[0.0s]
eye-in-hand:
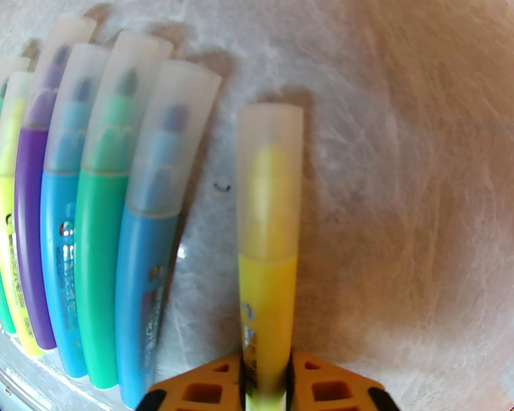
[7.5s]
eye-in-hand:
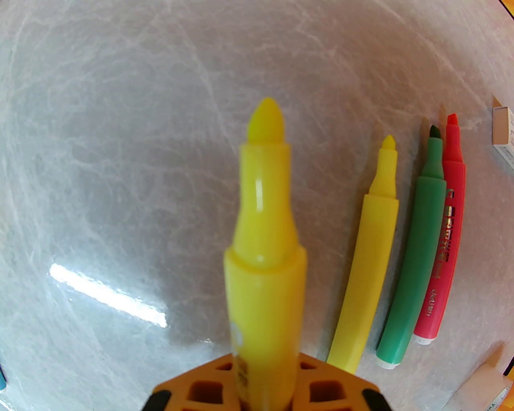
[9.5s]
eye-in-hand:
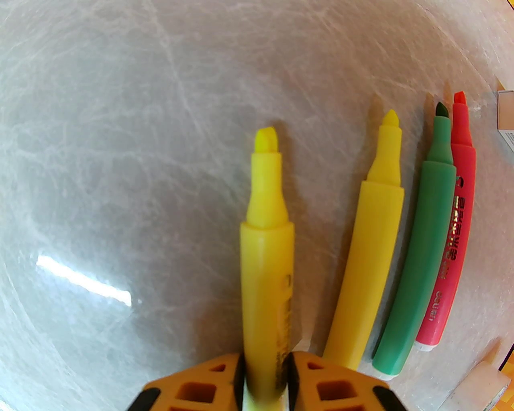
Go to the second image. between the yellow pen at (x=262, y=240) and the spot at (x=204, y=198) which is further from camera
the spot at (x=204, y=198)
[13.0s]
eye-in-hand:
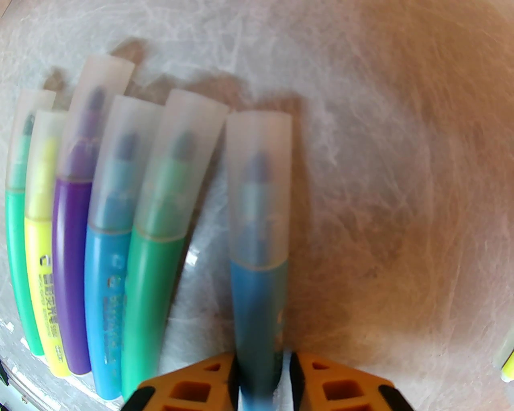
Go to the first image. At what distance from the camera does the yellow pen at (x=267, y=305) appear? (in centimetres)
~6.6 cm
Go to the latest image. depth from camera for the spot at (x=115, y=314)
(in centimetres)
~7.3 cm
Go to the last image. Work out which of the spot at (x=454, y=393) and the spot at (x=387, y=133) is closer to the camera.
the spot at (x=387, y=133)
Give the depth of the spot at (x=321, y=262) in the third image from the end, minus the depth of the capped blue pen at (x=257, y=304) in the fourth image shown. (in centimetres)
4.0 cm
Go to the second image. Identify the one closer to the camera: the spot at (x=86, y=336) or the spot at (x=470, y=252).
the spot at (x=86, y=336)
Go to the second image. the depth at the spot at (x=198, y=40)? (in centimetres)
~8.4 cm
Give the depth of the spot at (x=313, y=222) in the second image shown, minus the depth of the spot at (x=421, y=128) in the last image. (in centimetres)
4.1 cm
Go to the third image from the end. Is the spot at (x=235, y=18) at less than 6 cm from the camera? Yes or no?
no
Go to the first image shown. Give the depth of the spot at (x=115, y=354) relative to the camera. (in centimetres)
~7.6 cm
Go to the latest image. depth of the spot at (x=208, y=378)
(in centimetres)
~6.8 cm
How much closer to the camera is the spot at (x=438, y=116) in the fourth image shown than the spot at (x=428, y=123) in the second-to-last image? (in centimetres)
2.7 cm
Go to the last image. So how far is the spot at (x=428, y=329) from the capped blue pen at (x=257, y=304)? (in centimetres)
~7.3 cm
